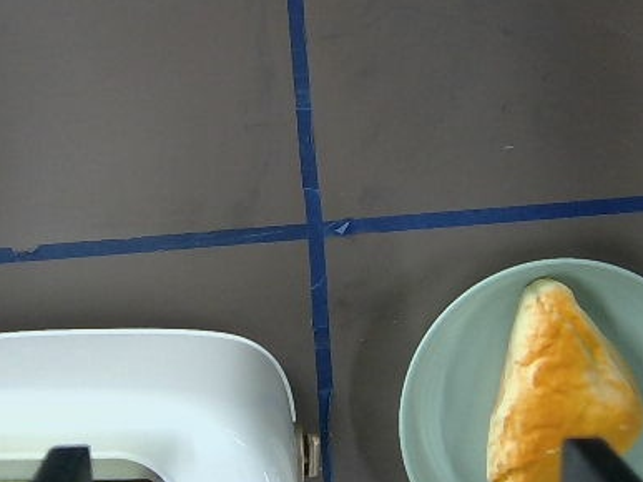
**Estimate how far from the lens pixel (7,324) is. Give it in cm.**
48.0cm

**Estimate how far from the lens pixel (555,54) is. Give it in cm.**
48.3cm

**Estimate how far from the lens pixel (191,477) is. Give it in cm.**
33.2cm

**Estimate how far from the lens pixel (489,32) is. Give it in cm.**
47.9cm

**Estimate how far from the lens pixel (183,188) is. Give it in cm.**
47.7cm

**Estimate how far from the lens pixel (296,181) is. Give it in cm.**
48.2cm

